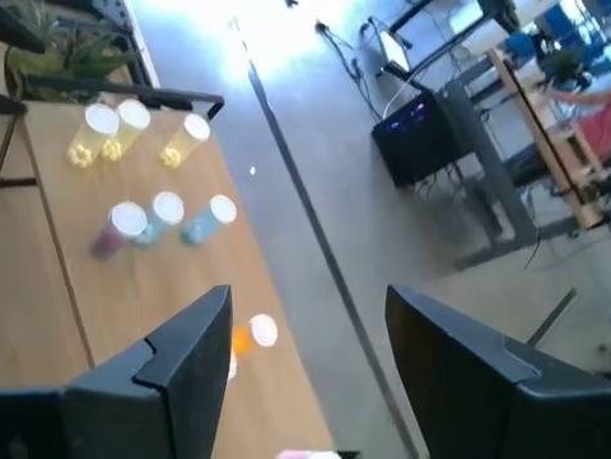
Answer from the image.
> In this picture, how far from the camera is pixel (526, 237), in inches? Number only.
106.0
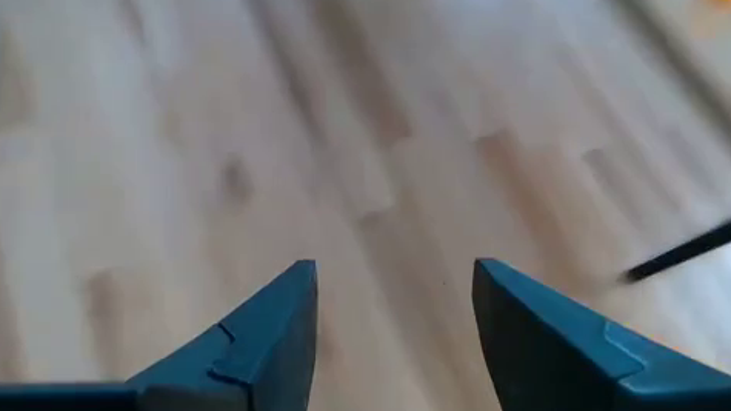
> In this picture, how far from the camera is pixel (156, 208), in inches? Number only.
13.5
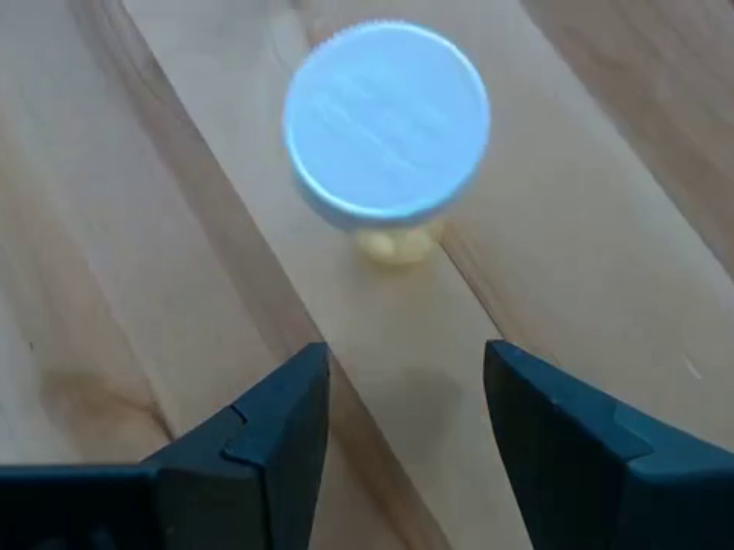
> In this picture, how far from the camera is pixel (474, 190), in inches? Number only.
5.0
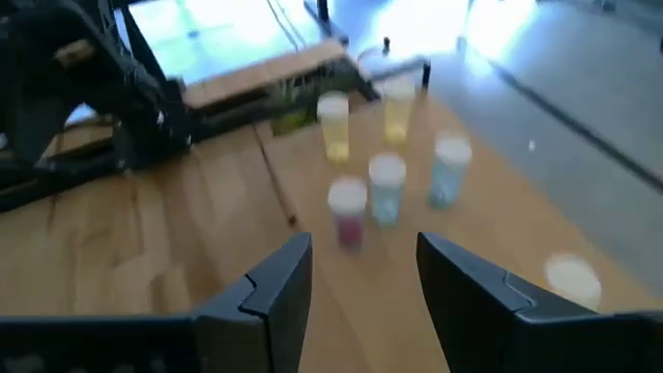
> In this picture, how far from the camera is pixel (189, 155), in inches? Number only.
21.8
